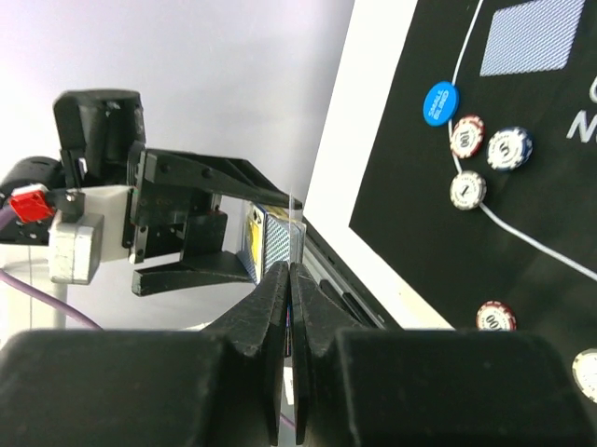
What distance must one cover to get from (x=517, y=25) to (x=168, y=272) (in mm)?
397

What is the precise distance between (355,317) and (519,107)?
14.29 inches

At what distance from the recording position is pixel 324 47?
681mm

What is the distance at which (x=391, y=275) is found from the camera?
0.512m

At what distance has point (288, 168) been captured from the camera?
766 mm

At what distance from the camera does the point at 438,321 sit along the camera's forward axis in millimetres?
432

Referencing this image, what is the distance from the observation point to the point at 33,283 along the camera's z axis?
35.2 cm

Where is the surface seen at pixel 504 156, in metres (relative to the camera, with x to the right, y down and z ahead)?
(0.197, -0.062, 0.346)

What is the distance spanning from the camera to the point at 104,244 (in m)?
0.275

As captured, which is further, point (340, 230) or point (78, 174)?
point (340, 230)

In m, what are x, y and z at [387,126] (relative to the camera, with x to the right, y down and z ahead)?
(0.130, -0.138, 0.525)

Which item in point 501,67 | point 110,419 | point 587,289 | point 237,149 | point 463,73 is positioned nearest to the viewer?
point 110,419

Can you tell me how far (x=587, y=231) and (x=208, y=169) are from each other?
307 millimetres

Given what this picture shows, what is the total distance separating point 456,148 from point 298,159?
40.2cm

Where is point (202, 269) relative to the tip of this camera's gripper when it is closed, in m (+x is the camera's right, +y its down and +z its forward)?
(-0.076, 0.021, 0.162)

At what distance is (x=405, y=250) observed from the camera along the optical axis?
1.597ft

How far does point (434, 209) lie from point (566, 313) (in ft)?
0.579

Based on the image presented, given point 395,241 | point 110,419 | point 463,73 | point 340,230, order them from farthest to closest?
point 340,230
point 395,241
point 463,73
point 110,419

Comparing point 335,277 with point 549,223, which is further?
point 335,277

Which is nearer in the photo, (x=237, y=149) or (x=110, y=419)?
(x=110, y=419)

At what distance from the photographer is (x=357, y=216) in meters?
0.589

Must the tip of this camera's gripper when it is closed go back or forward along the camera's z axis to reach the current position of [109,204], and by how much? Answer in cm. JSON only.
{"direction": "forward", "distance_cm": 11.7}

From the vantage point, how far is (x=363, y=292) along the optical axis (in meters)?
0.571

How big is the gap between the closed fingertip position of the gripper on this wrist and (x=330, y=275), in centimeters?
52.1

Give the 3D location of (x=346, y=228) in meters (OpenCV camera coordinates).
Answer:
(0.084, 0.011, 0.620)

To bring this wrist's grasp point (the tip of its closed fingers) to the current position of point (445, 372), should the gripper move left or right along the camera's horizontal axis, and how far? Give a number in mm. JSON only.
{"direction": "right", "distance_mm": 16}
